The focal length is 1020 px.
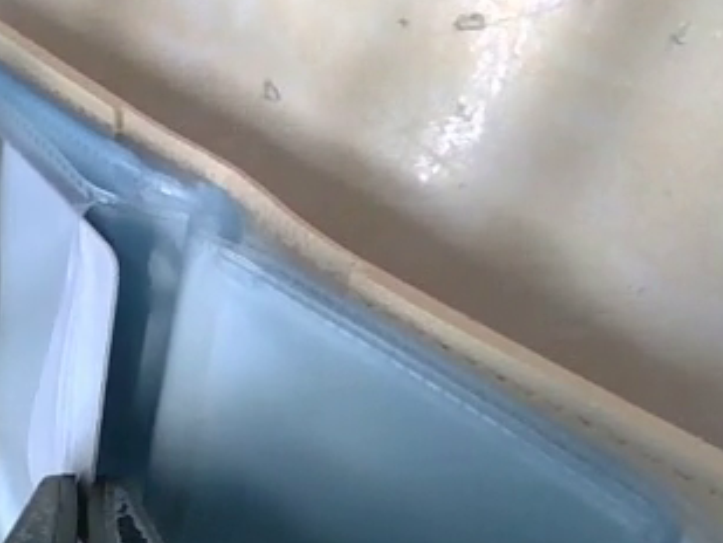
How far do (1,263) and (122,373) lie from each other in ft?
0.104

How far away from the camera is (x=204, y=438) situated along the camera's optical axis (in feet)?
0.444

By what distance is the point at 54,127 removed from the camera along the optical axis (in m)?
0.144

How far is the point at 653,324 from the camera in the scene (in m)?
0.109

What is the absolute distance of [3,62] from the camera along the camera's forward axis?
6.29 inches

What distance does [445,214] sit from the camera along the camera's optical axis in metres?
0.121

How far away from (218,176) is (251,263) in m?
0.014

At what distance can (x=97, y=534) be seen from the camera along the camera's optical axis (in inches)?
4.41

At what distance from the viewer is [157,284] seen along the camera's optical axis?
0.135m

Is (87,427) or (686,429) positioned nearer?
(686,429)

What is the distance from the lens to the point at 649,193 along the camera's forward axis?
108mm

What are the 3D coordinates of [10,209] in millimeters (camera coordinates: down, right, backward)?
(-10, -54, -151)

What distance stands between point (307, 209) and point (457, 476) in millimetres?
39

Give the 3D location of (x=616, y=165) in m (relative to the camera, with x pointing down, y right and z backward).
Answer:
(-0.010, 0.024, -0.110)

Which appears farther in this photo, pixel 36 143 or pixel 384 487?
pixel 36 143

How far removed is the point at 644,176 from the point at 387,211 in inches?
1.17

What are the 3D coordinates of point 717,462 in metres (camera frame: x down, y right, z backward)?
(0.019, 0.033, -0.106)

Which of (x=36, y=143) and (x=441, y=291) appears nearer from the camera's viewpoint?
(x=441, y=291)

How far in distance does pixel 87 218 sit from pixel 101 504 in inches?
1.56

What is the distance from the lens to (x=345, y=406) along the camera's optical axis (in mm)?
123
